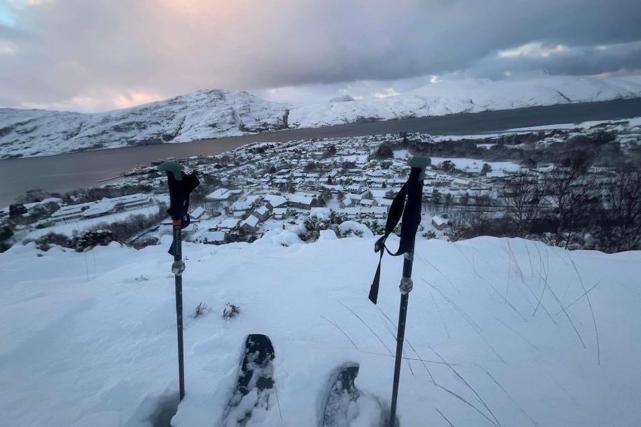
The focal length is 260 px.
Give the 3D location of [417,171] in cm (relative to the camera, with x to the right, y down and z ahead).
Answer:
(43, -19, 115)

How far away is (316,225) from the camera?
1316 centimetres

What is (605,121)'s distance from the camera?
44.6 metres

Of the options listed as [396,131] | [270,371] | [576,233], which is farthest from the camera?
[396,131]

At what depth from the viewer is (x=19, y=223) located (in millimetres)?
18969

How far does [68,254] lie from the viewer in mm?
5578

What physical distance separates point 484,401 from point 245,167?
4205cm

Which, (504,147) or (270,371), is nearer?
(270,371)

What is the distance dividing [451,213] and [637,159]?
1114 centimetres

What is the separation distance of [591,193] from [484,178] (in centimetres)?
1580

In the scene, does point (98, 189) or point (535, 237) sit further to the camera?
point (98, 189)

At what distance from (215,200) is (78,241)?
14.0 m

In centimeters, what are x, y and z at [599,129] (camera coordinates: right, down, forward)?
(3748, -1123, 3472)

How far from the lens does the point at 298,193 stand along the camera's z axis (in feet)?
78.7

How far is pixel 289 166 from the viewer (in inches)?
1517

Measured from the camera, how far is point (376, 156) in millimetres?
39406

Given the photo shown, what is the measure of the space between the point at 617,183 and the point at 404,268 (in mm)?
12925

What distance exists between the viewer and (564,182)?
9.76 meters

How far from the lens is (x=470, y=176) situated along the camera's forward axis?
85.2ft

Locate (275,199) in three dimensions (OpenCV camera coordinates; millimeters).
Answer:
(-3563, -1152, 20625)

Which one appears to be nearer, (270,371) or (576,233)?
(270,371)

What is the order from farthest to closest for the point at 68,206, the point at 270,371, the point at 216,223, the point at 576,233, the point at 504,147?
the point at 504,147, the point at 68,206, the point at 216,223, the point at 576,233, the point at 270,371

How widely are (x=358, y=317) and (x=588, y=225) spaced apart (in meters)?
10.4
